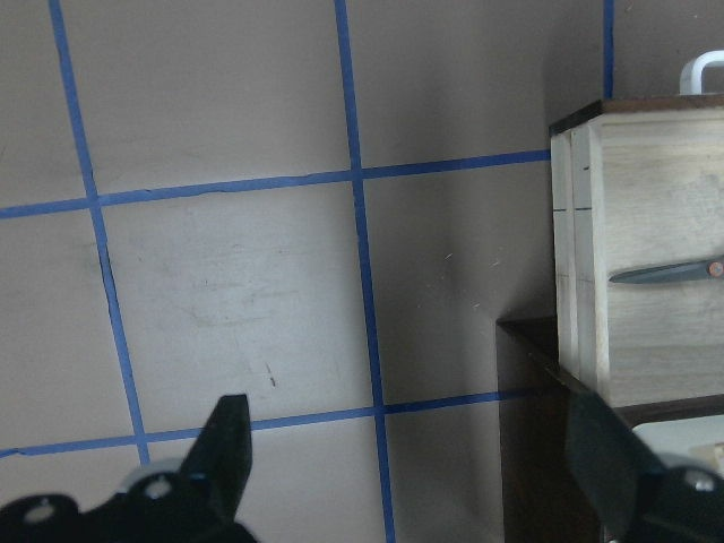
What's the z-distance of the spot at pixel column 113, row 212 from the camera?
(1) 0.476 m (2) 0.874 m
1
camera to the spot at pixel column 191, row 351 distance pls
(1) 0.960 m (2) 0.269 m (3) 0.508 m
3
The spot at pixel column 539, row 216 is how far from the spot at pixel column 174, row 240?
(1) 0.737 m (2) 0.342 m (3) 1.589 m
2
